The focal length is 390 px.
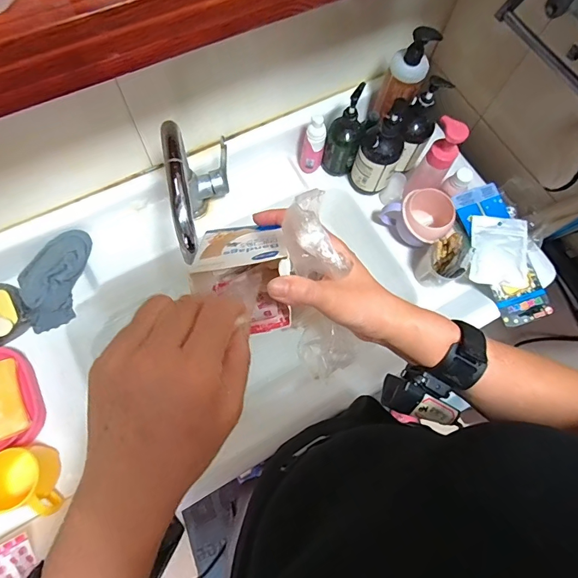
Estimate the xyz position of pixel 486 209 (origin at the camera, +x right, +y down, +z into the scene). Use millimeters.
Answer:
(344, -139, 686)

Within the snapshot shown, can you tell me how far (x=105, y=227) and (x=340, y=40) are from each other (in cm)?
53.2

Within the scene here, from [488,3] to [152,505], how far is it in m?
0.884

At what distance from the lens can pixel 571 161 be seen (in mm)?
595

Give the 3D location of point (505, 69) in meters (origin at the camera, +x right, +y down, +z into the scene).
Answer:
(0.405, -0.410, 0.732)

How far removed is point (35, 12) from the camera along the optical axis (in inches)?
11.84

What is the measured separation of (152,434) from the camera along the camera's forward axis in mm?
201

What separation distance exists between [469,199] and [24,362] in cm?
77.3

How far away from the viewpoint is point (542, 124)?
73.0 cm

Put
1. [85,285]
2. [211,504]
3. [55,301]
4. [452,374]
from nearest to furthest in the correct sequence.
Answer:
[452,374] < [55,301] < [85,285] < [211,504]

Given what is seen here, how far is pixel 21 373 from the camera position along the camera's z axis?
588 millimetres

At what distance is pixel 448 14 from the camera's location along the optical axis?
70.1 cm

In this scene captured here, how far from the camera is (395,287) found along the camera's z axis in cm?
74.2

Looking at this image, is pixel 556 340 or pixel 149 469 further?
pixel 556 340

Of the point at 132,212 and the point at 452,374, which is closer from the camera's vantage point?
the point at 452,374

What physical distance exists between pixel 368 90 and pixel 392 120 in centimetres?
18.3

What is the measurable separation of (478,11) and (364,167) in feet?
1.158

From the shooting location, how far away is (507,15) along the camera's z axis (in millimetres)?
509

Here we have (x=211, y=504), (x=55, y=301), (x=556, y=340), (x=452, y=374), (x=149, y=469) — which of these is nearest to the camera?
(x=149, y=469)

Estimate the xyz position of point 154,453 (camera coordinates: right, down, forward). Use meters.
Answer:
(-0.069, 0.085, 0.202)

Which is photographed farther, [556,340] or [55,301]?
[556,340]

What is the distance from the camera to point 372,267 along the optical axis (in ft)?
2.528

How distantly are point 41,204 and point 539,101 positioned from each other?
888 millimetres
